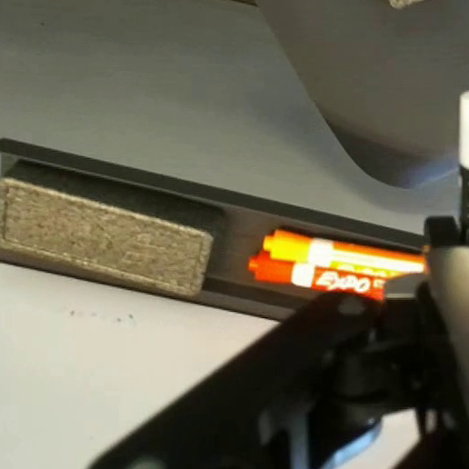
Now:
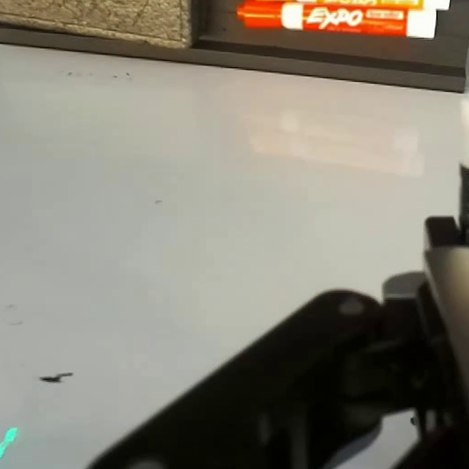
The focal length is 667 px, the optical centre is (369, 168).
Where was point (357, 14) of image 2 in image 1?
[365, 283]
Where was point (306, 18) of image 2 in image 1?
[316, 279]
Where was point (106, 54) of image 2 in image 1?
[107, 285]
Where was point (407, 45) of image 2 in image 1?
hidden
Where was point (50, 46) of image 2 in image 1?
[49, 272]
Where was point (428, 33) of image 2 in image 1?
hidden
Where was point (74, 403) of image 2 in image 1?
out of view
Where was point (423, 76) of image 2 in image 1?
hidden
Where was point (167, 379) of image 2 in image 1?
out of view
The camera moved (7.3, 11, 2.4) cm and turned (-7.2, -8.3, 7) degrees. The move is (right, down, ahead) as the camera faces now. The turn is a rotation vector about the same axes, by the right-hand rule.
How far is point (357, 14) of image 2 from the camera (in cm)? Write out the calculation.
In image 1: (365, 283)
Lens distortion: small
With the camera's turn undone = (365, 283) rotated by (7.2, 8.3, -7) degrees = (470, 193)
Shift in y = 193 - 14 = 179 px
Pixels from centre = 193 - 168 = 25 px
Depth = (focal length · move down - pixels from centre · move ahead) / shift = (667 · 11 - 25 · 2.4) / 179 = (7337 - 60) / 179 = 7277 / 179 = 40.7 cm
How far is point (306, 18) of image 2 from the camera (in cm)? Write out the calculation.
In image 1: (316, 279)
Lens distortion: small
With the camera's turn undone = (316, 279) rotated by (7.2, 8.3, -7) degrees = (421, 194)
Shift in y = 194 - 18 = 176 px
Pixels from centre = 194 - 168 = 26 px
Depth = (focal length · move down - pixels from centre · move ahead) / shift = (667 · 11 - 26 · 2.4) / 176 = (7337 - 62.4) / 176 = 7274.6 / 176 = 41.3 cm
